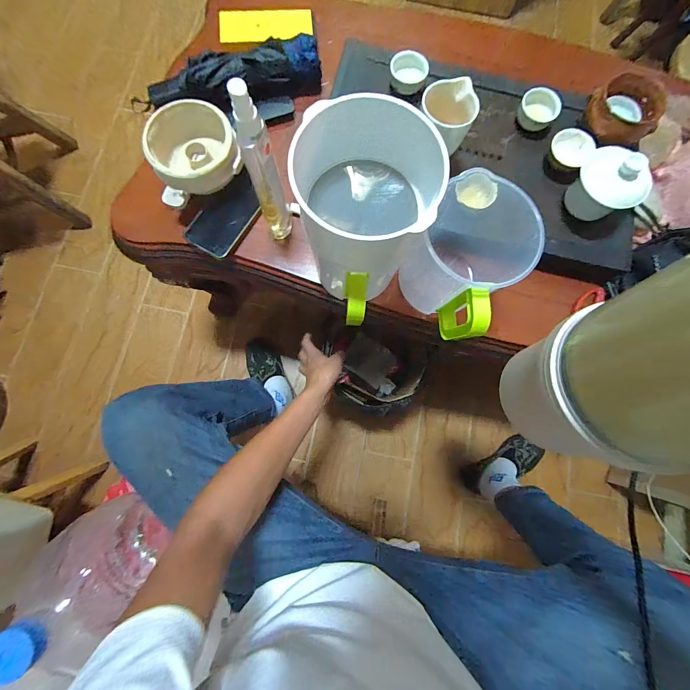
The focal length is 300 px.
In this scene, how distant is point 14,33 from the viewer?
107.9 cm

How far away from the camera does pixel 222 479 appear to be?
0.368 m

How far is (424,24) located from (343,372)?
722 mm

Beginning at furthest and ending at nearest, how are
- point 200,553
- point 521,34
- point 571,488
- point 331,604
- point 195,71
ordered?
point 571,488
point 521,34
point 195,71
point 331,604
point 200,553

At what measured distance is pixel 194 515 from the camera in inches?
12.99

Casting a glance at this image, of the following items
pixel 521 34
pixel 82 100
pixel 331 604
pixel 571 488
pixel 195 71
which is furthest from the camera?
pixel 82 100

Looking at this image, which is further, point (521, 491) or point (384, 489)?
point (384, 489)

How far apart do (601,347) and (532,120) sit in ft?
1.496

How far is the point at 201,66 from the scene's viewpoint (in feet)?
1.477

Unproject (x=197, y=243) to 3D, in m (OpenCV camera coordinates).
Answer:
(-0.218, -0.150, 0.441)

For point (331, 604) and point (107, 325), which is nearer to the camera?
point (331, 604)

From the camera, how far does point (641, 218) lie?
0.451 m

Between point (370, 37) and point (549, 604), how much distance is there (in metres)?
0.970

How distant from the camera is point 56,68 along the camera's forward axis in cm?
109.8

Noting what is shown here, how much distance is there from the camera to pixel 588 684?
0.374 metres

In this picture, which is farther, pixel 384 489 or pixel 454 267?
pixel 384 489

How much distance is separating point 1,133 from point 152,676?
134.0cm

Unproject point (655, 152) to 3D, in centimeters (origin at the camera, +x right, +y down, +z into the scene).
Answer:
(51.9, -32.1, 49.7)

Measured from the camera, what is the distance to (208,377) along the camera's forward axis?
2.869 ft

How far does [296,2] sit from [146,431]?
2.635 ft

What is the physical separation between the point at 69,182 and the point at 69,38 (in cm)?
61.9

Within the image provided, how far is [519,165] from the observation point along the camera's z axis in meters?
0.468

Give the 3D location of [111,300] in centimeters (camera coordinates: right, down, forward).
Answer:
(-71.2, -13.5, 90.8)
